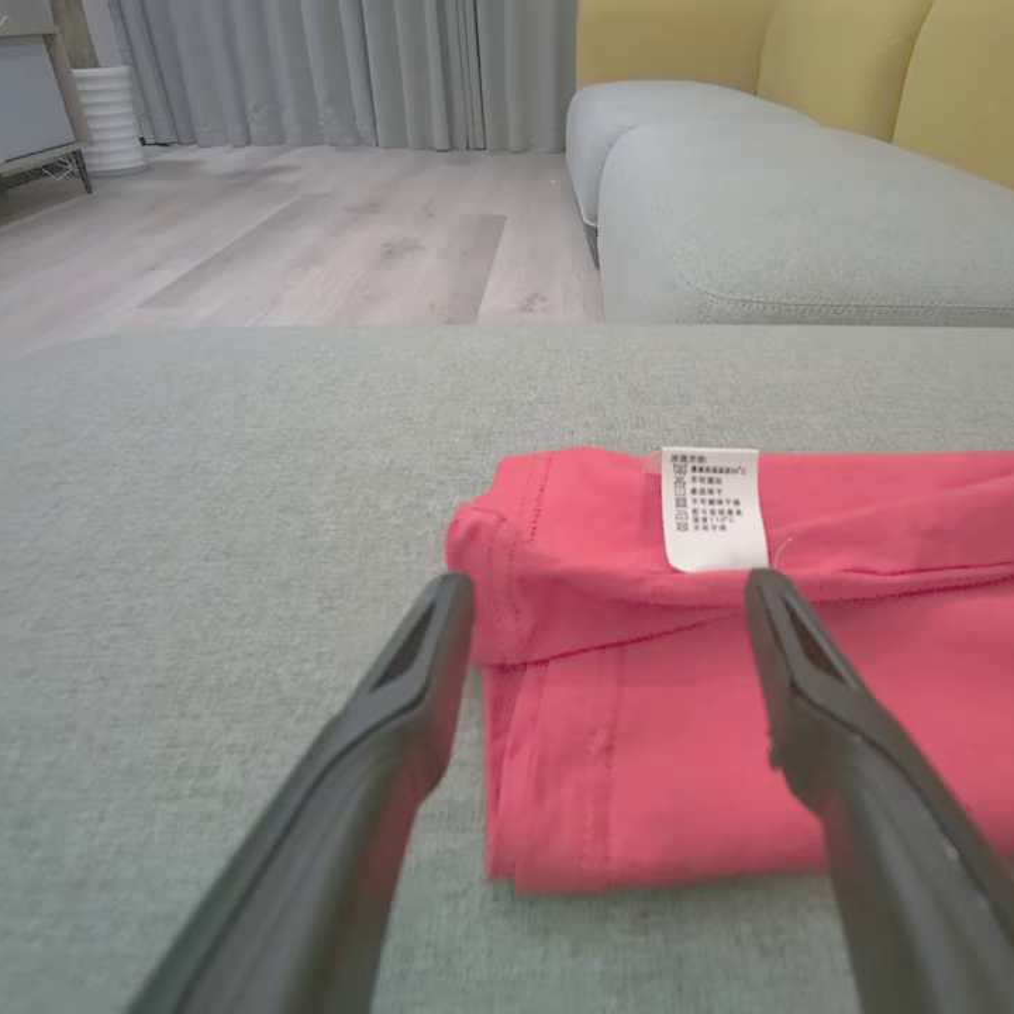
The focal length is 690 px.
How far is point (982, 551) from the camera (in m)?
0.191
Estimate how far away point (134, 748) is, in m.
0.156
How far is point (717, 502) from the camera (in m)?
0.182
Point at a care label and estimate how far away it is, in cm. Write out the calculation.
Pixel: (711, 509)
Edge pixels: (709, 448), (717, 570)
Size in pixels = sqrt((717 - 709)^2 + (570 - 448)^2) = 122 px
Real size: about 3.3 cm
Depth = focal length * real size / size in pixels = 690 * 3.3 / 122 = 18.7 cm
